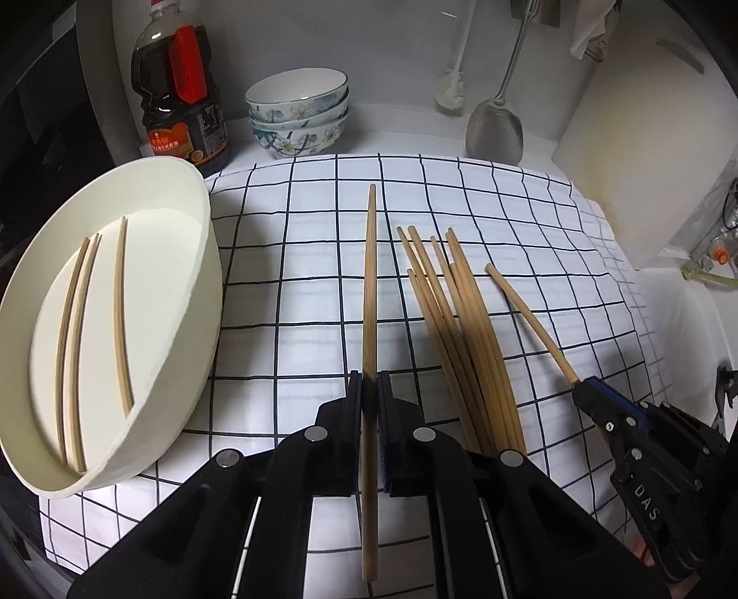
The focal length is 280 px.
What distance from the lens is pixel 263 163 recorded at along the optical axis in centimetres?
28.0

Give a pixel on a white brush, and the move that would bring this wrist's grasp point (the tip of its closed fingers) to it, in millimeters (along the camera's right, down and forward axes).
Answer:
[449,92], offset (114, -340, 174)

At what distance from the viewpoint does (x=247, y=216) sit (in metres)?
0.243

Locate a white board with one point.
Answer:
(637, 152)

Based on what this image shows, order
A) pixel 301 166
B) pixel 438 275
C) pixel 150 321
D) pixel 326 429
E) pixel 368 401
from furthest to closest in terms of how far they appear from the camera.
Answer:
pixel 301 166 > pixel 438 275 > pixel 150 321 > pixel 368 401 > pixel 326 429

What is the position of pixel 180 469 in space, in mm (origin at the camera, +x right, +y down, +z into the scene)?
(-126, 108, 135)

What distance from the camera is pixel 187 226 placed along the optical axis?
20.7 centimetres

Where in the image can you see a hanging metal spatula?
[495,124]

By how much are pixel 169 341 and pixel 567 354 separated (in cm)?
28.8

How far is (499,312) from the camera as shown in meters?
0.222

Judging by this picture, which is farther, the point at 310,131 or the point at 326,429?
the point at 310,131

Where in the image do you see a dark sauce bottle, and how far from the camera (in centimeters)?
(182, 101), 19.1 centimeters

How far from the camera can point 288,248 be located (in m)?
0.233

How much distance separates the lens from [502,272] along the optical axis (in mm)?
244

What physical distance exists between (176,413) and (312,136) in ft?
0.913

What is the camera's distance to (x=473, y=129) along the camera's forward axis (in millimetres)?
294

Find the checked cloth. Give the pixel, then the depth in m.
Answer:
[295,285], 0.215 m

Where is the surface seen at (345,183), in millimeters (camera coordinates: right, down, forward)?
(-24, -126, 268)

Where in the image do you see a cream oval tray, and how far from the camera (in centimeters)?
[203,257], 12.4 centimeters

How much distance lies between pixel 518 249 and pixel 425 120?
0.818 feet

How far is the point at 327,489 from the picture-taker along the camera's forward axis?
0.213 feet

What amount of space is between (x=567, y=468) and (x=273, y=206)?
0.349 m

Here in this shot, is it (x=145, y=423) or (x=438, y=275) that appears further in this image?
(x=438, y=275)
